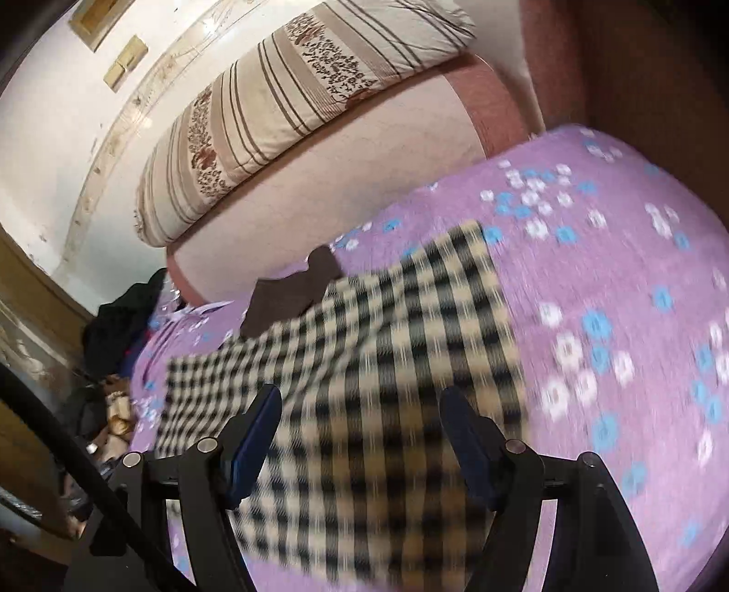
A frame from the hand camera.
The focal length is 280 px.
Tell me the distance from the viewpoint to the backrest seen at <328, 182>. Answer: 42.3 cm.
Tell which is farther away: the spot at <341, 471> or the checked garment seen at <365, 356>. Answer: The checked garment seen at <365, 356>.
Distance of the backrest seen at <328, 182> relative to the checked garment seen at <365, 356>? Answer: 31.7 cm.
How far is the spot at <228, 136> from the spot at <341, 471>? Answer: 49.4 cm.
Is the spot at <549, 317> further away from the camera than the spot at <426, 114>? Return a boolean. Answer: False
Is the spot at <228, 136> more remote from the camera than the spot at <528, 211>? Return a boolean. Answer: True
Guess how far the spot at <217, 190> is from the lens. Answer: 41.4 cm.
